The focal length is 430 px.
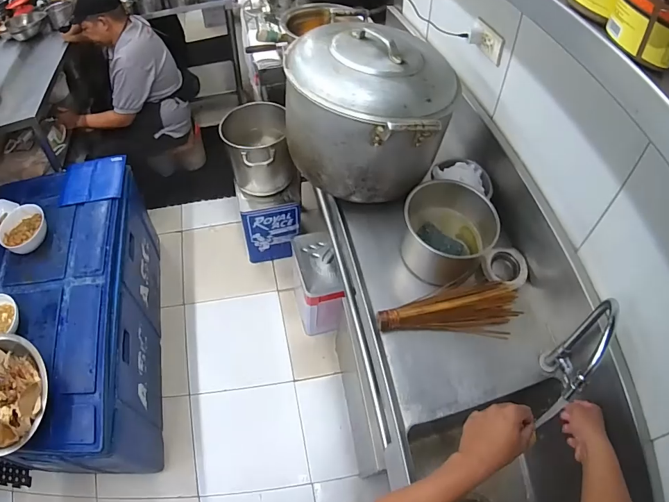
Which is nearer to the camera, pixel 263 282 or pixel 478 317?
pixel 478 317

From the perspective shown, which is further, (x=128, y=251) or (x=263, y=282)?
(x=263, y=282)

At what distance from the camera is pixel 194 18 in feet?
9.020

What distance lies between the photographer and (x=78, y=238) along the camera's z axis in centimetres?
115.7

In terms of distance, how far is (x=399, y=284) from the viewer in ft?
2.927

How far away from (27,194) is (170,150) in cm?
65.4

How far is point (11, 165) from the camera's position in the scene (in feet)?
4.096

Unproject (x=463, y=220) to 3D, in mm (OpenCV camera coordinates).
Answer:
(282, -62, 900)

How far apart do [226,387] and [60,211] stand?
2.763 feet

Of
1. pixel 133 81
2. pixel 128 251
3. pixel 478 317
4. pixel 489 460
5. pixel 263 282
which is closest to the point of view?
pixel 489 460

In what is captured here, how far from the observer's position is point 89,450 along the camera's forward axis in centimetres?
85.0

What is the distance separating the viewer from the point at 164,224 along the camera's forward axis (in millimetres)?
1821

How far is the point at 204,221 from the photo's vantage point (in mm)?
1849

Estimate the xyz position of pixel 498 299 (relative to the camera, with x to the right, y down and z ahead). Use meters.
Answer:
(0.316, 0.094, 0.773)

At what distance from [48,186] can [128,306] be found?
0.572 metres

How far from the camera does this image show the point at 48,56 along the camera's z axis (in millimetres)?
1359

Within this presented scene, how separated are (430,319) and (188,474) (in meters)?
1.028

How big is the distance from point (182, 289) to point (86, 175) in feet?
1.962

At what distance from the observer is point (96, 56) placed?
1764mm

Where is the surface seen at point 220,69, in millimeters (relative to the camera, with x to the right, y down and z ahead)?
(-621, -1032, 2212)

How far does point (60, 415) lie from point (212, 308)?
0.806 m

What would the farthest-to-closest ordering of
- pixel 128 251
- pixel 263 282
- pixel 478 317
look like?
pixel 263 282
pixel 128 251
pixel 478 317

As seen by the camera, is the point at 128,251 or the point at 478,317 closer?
the point at 478,317
